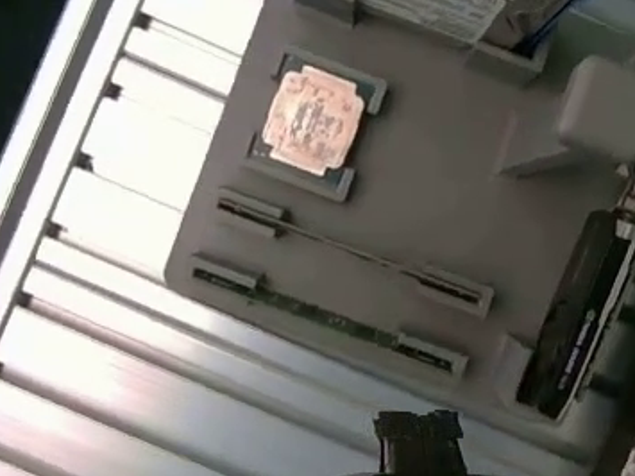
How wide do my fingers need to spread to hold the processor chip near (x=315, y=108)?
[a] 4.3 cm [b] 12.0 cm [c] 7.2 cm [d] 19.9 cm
[a] 4.3 cm
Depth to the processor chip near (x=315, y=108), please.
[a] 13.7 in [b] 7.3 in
[a] 13.7 in
